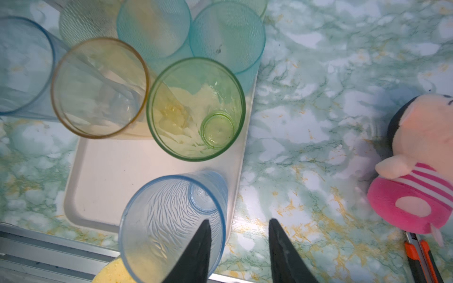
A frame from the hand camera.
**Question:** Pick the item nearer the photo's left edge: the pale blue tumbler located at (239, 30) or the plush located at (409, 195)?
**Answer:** the pale blue tumbler

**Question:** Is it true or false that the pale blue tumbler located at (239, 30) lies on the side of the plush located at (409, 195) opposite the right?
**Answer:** true

